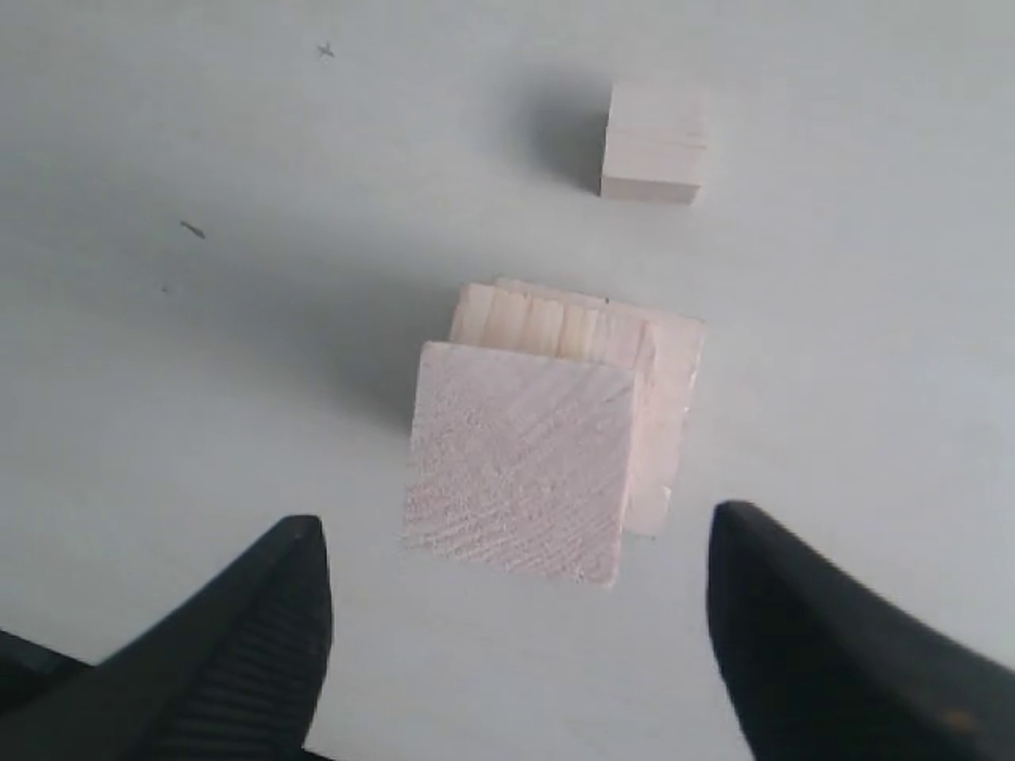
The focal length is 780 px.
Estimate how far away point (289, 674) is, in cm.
10.1
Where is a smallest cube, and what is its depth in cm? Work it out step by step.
Position in the image: (654, 157)
Endpoints: (649, 200), (661, 88)
Apparent size = √((661 - 649)² + (200 - 88)²) = 113 px
True size ≈ 4.8 cm
Depth = focal length × true size / apparent size = 780 × 4.8 / 113 = 33.1 cm
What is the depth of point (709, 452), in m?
0.356
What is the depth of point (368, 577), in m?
0.374
